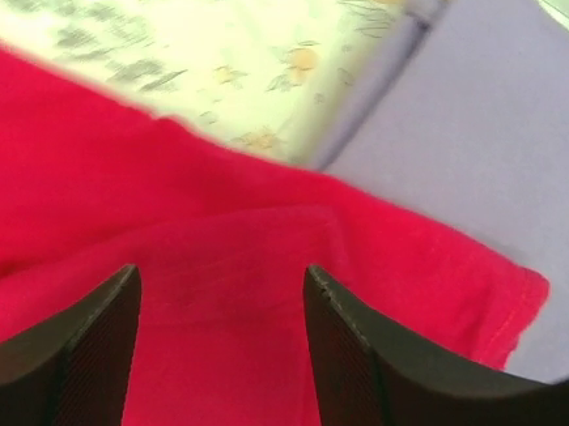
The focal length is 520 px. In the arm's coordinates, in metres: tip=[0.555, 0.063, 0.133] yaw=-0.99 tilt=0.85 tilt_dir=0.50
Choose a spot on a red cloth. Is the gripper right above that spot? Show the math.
Red cloth: pixel (220, 273)
Where the gripper would land: (210, 257)
Offset right in the picture ≈ 0.004 m
Offset up in the picture ≈ -0.006 m
Picture right, in the arm's axes = (cos(yaw), sin(yaw)) = (cos(-0.99), sin(-0.99)) = (0.549, -0.836)
Picture up, in the arm's axes = (-sin(yaw), cos(yaw)) = (0.836, 0.549)
Move = offset right × picture right + offset up × picture up = 0.004 × (0.549, -0.836) + (-0.006) × (0.836, 0.549) = (-0.003, -0.007) m
Target = tip + move = (0.555, 0.063) + (-0.003, -0.007) = (0.552, 0.056) m
Distance to move = √((-0.003)² + (-0.007)²) = 0.008 m
Lined up (within 0.02 m)? 0.008 < 0.02, so yes
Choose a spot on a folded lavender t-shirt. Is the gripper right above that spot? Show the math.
Folded lavender t-shirt: pixel (487, 101)
Where the gripper would land: (210, 257)
Offset right in the picture ≈ 0.111 m
Offset up in the picture ≈ 0.062 m
Picture right, in the arm's axes = (cos(yaw), sin(yaw)) = (cos(-0.99), sin(-0.99)) = (0.549, -0.836)
Picture up, in the arm's axes = (-sin(yaw), cos(yaw)) = (0.836, 0.549)
Move = offset right × picture right + offset up × picture up = 0.111 × (0.549, -0.836) + 0.062 × (0.836, 0.549) = (0.113, -0.059) m
Target = tip + move = (0.555, 0.063) + (0.113, -0.059) = (0.668, 0.004) m
Distance to move = √(0.113² + (-0.059)²) = 0.127 m
Lined up (within 0.02 m)? 0.127 ≥ 0.02, so no
